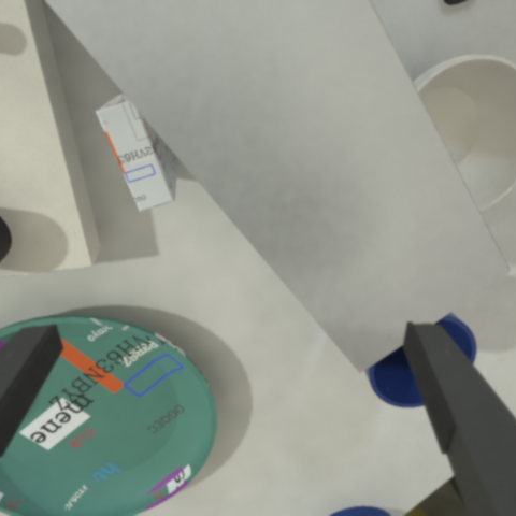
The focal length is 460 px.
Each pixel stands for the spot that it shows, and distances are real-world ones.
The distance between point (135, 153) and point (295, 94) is 90 mm.
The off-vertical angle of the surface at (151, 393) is 90°.
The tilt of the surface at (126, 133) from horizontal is 0°.
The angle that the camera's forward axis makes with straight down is 26°.
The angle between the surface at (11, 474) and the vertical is 66°.
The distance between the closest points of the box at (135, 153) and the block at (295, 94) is 9 mm.
